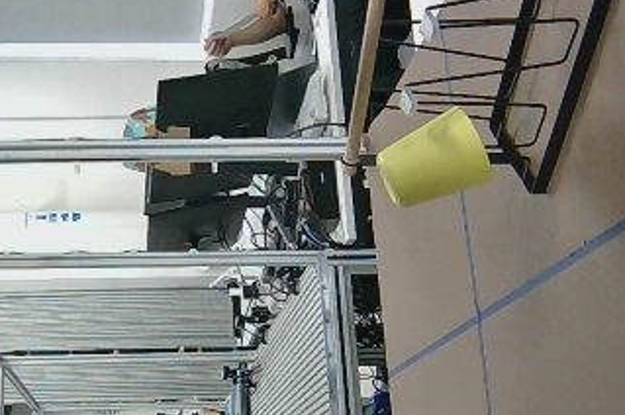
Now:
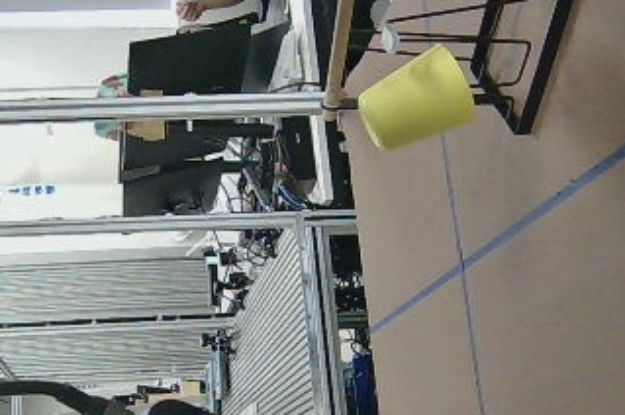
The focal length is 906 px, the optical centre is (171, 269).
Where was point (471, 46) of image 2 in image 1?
[488, 107]
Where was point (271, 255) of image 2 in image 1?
[293, 292]
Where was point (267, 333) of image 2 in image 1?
[288, 369]
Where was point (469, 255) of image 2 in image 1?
[485, 308]
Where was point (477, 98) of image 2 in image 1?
[493, 158]
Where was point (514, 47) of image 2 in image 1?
[530, 110]
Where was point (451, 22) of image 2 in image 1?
[469, 86]
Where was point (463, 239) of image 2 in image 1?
[479, 292]
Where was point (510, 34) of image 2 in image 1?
[527, 98]
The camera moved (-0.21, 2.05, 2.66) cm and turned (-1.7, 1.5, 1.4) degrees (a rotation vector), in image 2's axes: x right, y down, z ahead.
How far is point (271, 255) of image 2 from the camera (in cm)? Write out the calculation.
Match in image 1: (293, 292)
Lens distortion: small
With the camera's turn undone = (293, 292) rotated by (1.7, -1.5, -1.4) degrees = (269, 262)
Disparity in y = 262 - 255 = 7 px, too small to triangulate
Estimated depth ≈ 238.9 cm
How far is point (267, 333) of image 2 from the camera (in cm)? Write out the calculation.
Match in image 1: (288, 369)
Lens distortion: small
With the camera's turn undone = (288, 369) rotated by (1.7, -1.5, -1.4) degrees = (266, 339)
Disparity in y = 339 - 333 = 6 px, too small to triangulate
Estimated depth ≈ 252.9 cm
